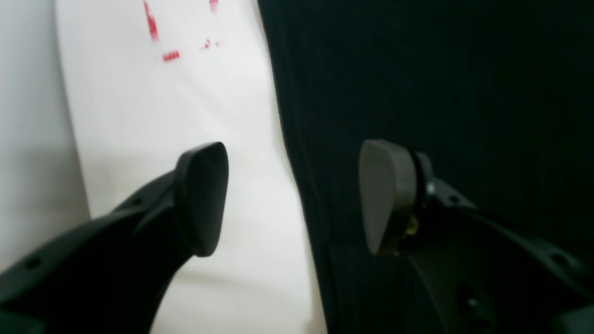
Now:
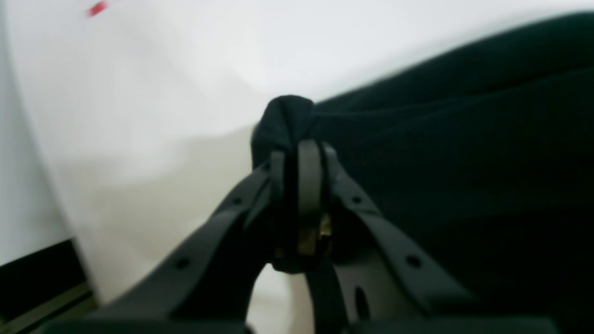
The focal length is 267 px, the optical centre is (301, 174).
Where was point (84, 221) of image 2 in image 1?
hidden
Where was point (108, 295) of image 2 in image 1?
hidden
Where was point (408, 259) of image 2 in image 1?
on the gripper
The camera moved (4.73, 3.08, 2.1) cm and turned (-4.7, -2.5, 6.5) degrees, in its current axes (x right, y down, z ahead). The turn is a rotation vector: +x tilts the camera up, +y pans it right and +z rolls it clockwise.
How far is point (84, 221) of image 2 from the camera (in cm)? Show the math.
In image 1: hidden, so can't triangulate
Estimated depth ~ 30.9 cm
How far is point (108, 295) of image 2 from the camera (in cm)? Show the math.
In image 1: hidden, so can't triangulate
Estimated depth ~ 31.9 cm
